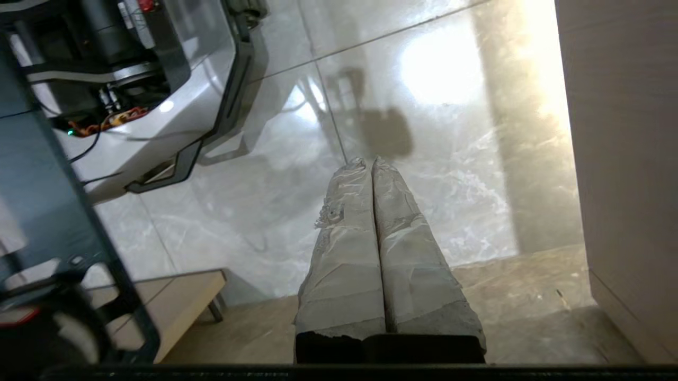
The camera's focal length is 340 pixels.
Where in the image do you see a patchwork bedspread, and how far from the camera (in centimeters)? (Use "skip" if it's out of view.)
skip
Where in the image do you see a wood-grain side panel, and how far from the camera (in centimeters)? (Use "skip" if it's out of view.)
619,133, 39.0 cm
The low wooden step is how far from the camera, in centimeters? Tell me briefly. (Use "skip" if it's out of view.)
From the viewpoint of this photo, the low wooden step is 86.8 cm away.
